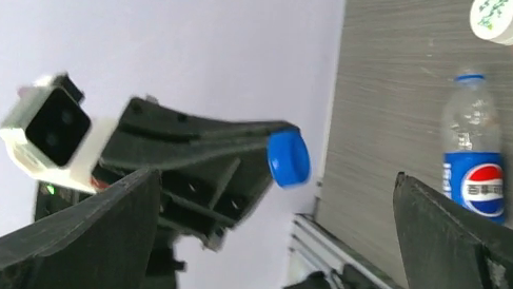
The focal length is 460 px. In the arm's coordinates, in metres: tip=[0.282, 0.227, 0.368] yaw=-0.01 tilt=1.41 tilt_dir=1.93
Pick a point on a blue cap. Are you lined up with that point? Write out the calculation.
Blue cap: pixel (290, 159)
Spot straight below the gripper: right of the picture
Offset right in the picture: about -0.070 m
Offset up in the picture: about 0.025 m
Picture right, in the arm's axes = (cos(yaw), sin(yaw)) = (cos(-0.01), sin(-0.01)) = (1.000, -0.010)
Picture up, in the arm's axes = (-sin(yaw), cos(yaw)) = (0.010, 1.000)
Move = offset right * picture right + offset up * picture up = -0.070 * (1.000, -0.010) + 0.025 * (0.010, 1.000) = (-0.070, 0.026) m
Target = tip + move = (0.282, 0.227) + (-0.070, 0.026) = (0.212, 0.253) m
Length of the move = sqrt((-0.070)^2 + 0.026^2) = 0.075 m
Lined up (within 0.02 m)? 0.075 >= 0.02, so no
